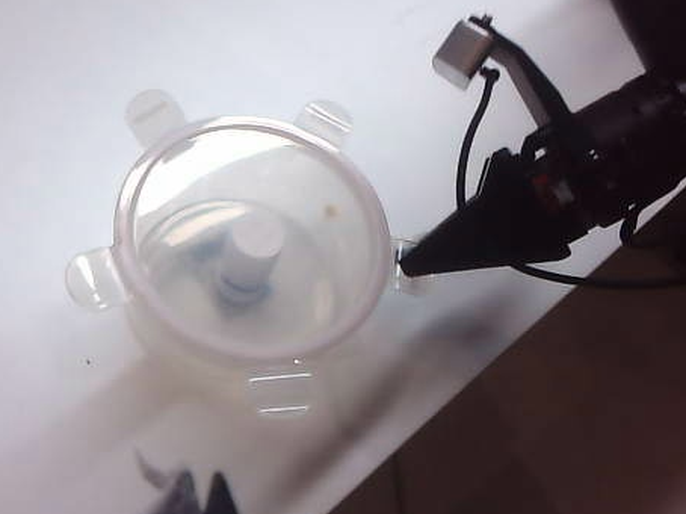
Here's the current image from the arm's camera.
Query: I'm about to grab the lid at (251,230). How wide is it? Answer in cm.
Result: Around 15.7 cm across.
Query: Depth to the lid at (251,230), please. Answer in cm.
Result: Close to 40.0 cm.
